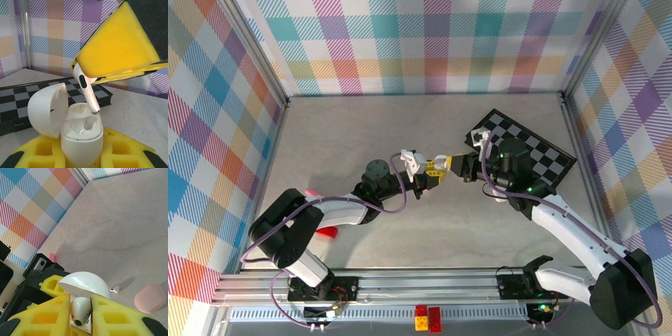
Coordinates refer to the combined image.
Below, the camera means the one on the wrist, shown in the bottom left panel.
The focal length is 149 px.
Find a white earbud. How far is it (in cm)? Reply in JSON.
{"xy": [81, 309], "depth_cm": 8.0}
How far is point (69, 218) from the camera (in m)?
0.712
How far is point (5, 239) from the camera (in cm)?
68.5
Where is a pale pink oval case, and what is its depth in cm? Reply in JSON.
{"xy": [150, 297], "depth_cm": 27.5}
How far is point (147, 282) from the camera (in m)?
0.318
